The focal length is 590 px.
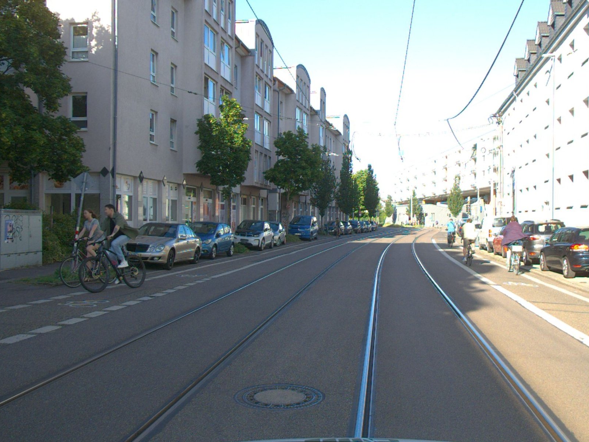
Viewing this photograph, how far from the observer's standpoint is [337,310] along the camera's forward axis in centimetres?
1016

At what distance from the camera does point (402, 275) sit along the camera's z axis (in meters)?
16.5

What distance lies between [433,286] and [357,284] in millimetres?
1805

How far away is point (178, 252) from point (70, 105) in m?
8.78

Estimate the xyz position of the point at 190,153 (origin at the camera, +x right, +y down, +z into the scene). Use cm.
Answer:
(-551, -345, 3192)

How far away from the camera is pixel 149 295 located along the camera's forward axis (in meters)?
12.4

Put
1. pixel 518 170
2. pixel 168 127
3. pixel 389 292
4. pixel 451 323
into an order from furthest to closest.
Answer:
pixel 518 170 → pixel 168 127 → pixel 389 292 → pixel 451 323

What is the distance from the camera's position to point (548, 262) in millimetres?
19691

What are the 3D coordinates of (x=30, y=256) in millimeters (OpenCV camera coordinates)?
(-7813, 991, 17957)

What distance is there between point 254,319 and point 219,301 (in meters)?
2.33

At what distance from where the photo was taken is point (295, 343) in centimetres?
756

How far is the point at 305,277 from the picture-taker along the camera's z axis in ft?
52.8

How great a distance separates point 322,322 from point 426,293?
4426 millimetres

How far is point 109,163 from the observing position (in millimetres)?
24187

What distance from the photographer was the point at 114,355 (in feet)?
22.8

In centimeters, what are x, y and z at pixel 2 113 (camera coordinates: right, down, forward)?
(-796, -280, 1657)

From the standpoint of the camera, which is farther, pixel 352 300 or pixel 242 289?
pixel 242 289

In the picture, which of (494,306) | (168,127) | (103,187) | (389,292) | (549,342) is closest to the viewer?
(549,342)

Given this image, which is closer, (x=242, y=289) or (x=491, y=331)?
(x=491, y=331)

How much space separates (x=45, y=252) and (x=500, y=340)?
614 inches

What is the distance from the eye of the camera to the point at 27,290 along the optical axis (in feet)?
45.8

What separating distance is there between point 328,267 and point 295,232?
27.1 meters

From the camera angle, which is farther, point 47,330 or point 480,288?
point 480,288
